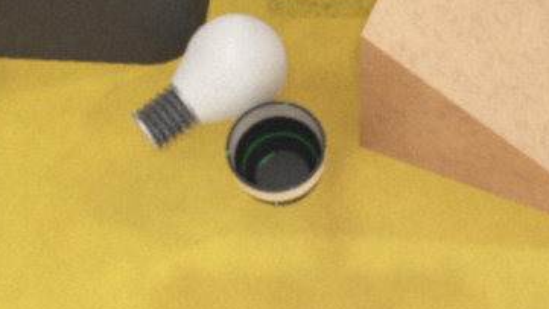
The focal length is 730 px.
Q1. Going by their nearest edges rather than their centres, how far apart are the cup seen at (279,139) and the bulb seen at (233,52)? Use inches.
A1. 0.2

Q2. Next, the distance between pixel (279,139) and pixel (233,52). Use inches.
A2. 2.1

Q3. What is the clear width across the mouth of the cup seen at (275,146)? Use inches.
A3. 1.7

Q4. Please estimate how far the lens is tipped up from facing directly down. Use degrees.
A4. 25

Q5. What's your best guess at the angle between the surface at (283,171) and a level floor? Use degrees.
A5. 0

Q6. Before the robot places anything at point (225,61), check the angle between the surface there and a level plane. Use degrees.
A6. 25

